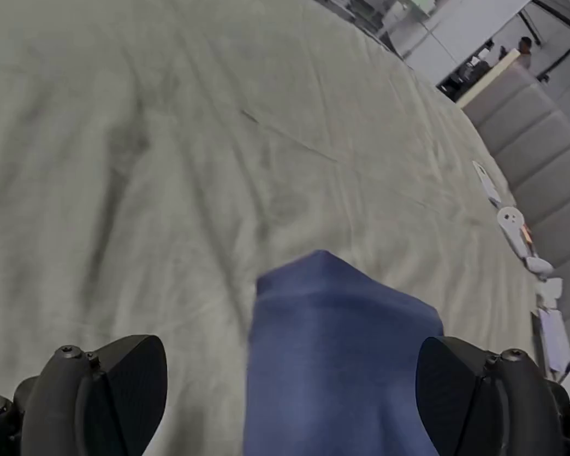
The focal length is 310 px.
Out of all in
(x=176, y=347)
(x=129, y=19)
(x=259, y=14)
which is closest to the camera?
(x=176, y=347)

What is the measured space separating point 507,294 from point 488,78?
3.307ft

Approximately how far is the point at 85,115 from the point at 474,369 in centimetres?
25.8

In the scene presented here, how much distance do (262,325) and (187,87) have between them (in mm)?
217

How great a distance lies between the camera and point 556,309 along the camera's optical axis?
0.66 metres

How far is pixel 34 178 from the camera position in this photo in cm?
14.8

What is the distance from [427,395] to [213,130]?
0.790ft

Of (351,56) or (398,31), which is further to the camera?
(398,31)

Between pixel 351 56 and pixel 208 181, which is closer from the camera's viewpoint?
pixel 208 181

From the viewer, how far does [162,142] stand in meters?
0.21

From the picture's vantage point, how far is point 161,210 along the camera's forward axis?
192mm

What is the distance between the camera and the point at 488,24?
6.397 feet

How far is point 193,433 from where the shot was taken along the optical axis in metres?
0.14

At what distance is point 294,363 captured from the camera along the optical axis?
0.18m

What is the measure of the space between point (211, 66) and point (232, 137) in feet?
0.35

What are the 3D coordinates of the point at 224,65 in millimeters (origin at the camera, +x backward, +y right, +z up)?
(-312, -69, 180)

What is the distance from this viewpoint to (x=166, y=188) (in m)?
0.20

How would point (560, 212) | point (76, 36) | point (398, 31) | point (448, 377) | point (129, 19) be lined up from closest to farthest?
point (448, 377) → point (76, 36) → point (129, 19) → point (560, 212) → point (398, 31)

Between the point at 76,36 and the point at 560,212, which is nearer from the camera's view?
the point at 76,36

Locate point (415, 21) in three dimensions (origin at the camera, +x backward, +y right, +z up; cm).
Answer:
(-305.6, 162.0, 253.3)

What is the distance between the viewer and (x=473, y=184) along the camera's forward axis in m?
0.65

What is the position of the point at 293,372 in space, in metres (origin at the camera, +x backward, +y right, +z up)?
(-0.174, 0.005, -0.086)

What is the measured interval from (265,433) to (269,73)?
0.37m
